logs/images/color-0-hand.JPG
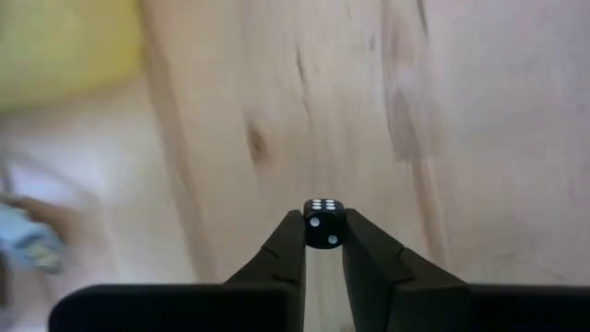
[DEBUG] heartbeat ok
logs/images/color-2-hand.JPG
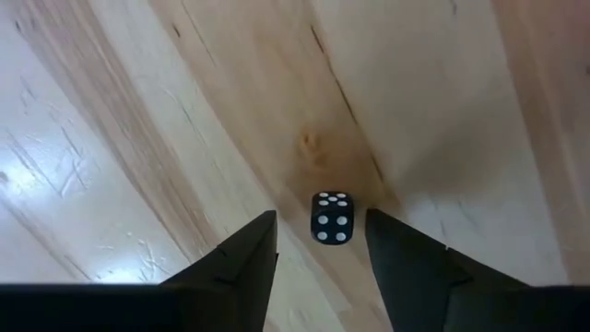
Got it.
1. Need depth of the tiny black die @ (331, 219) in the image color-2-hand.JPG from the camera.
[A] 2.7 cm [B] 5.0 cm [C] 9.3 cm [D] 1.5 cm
[C]
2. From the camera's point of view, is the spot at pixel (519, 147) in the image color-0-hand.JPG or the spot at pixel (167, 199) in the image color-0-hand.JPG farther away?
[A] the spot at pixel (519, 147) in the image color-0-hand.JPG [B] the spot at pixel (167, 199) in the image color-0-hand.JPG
[B]
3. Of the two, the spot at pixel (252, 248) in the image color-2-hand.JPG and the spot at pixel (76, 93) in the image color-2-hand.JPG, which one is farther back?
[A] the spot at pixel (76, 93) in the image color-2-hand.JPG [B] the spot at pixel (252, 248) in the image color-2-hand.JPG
[A]
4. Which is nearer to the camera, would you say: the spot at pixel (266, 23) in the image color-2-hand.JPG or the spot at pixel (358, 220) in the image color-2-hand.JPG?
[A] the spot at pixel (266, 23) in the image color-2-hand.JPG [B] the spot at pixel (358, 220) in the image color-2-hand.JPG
[A]
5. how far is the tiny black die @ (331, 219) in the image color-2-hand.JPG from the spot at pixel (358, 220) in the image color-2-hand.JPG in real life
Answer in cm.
1.6 cm
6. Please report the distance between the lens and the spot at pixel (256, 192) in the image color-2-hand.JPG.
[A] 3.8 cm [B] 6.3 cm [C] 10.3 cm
[C]
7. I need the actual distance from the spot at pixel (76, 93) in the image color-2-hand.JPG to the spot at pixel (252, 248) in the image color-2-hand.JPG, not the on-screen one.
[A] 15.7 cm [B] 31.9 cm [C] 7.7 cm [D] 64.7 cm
[C]
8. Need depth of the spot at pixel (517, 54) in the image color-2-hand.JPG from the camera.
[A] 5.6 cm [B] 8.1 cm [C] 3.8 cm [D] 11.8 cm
[B]
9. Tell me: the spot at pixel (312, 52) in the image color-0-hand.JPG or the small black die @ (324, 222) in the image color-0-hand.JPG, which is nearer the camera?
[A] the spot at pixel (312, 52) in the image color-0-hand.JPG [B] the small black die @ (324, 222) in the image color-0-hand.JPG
[B]
